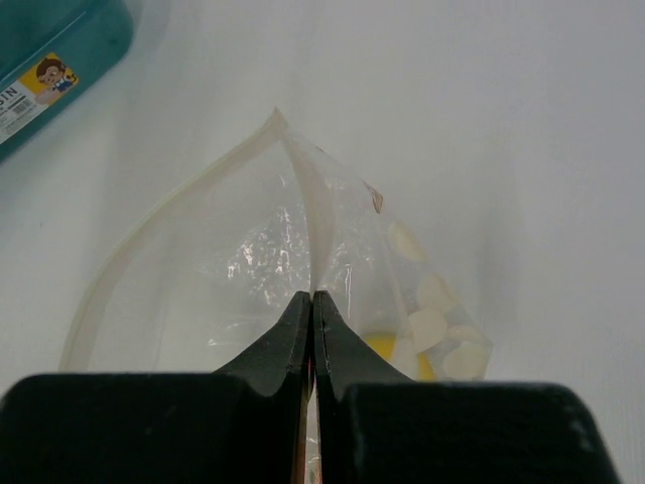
Distance of pixel <314, 179> relative to pixel <344, 58> (mm)? Digits only. Answer: 139
How far away from the viewer does pixel <389, 47> sit (mm)? Digits only. Answer: 402
What depth does the camera see pixel <614, 66> at (mm)? Digits only. Answer: 372
Estimate the distance that separates pixel <614, 66> and pixel <75, 337>. Use mm. Digits only. Answer: 564
